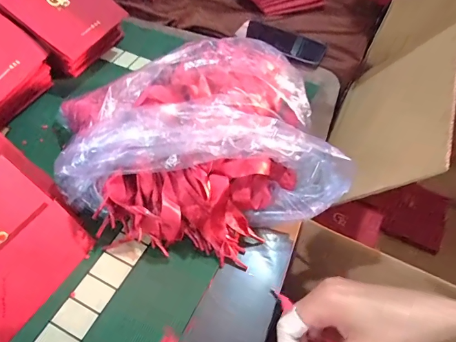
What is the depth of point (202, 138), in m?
0.389
